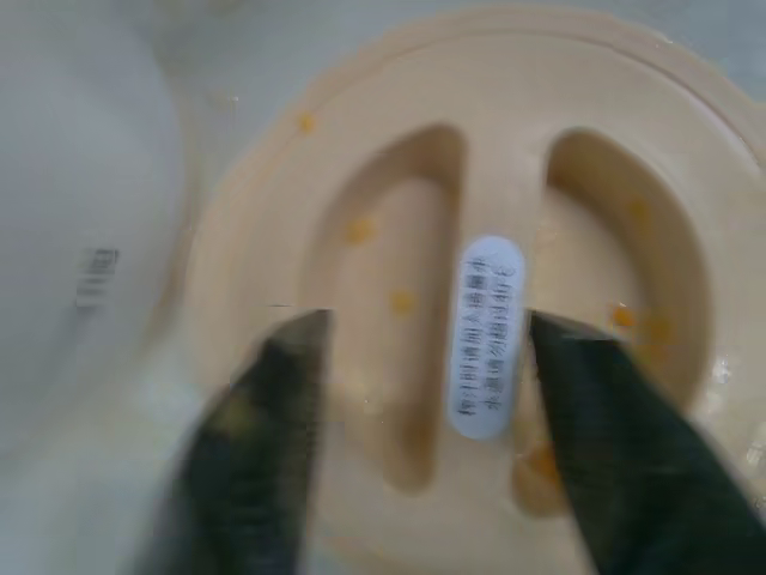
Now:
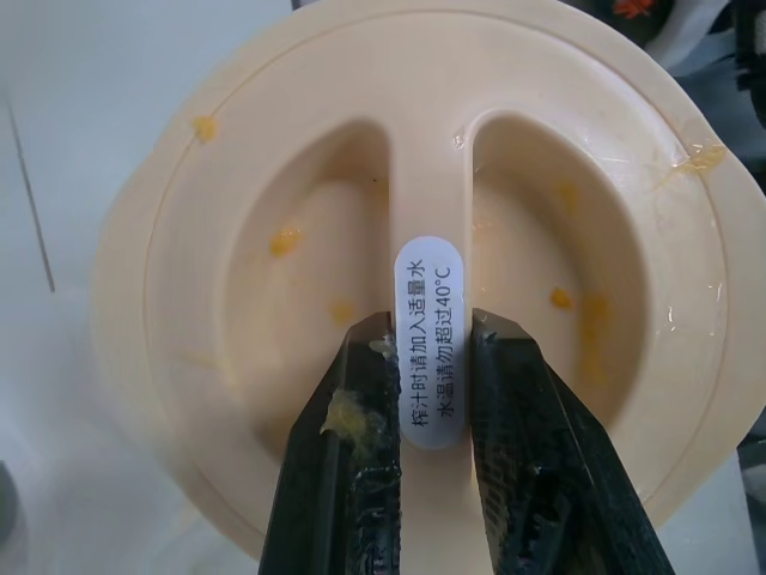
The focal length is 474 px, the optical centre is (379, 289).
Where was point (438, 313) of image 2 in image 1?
moved
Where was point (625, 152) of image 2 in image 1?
moved
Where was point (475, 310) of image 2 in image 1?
moved
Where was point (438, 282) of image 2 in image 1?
moved
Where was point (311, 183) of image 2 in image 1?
moved
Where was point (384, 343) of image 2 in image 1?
moved
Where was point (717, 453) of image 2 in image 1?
out of view
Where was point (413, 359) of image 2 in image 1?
moved
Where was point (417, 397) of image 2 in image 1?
moved
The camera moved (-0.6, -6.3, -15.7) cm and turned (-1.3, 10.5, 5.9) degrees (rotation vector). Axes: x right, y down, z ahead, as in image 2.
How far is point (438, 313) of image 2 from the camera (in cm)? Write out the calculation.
Match in image 1: it moved, so can't triangulate
Estimated depth ~ 8.9 cm
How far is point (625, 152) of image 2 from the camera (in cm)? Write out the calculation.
Match in image 1: it moved, so can't triangulate
Estimated depth ~ 9.9 cm
